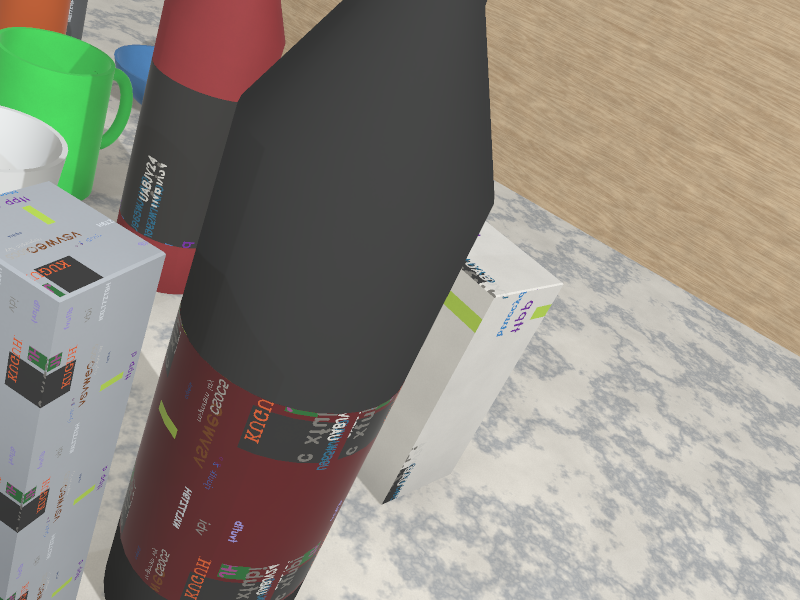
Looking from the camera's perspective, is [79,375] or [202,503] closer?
[79,375]

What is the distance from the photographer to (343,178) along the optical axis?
7.93 inches

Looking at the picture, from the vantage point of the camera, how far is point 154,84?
45.7cm

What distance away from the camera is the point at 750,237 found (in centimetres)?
256.7

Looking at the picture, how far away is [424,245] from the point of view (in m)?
0.22

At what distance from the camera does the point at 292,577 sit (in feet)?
1.00

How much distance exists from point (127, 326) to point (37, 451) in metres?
0.04

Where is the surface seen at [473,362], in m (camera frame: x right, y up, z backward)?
(0.039, -0.033, -0.393)

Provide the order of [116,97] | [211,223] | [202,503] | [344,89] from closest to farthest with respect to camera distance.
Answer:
[344,89], [211,223], [202,503], [116,97]

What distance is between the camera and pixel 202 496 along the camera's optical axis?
265 millimetres

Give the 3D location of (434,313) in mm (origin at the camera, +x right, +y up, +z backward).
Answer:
(12, -5, -248)

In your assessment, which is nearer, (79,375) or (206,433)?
(79,375)

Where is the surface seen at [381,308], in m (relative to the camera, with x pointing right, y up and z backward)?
(-0.006, -0.003, -0.225)

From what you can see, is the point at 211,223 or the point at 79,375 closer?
the point at 79,375

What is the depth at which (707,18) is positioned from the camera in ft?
8.10

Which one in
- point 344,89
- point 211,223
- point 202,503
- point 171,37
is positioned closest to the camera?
point 344,89

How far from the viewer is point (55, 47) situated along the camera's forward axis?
56.3 centimetres

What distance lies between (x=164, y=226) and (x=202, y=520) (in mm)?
272

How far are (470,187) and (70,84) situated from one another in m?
0.40

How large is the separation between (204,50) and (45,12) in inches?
8.94

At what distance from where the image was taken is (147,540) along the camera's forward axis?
0.29 metres

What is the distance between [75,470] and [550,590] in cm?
30.0

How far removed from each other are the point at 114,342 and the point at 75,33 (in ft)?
1.91
